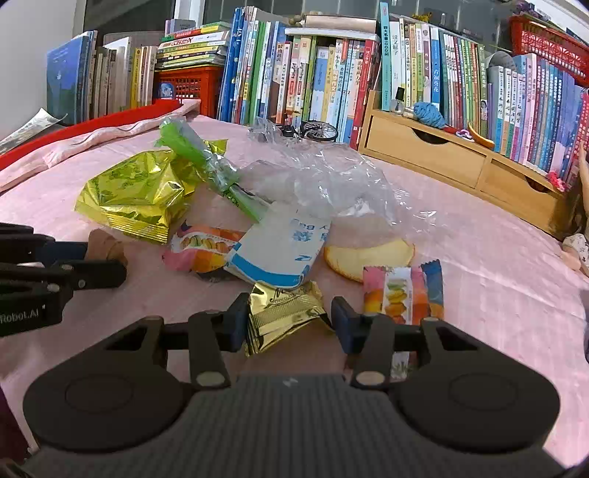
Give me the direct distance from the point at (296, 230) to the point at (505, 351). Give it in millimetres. My estimate is 199 mm.
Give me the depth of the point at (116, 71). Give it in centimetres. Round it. About 50 cm.
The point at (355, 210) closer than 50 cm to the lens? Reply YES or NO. YES
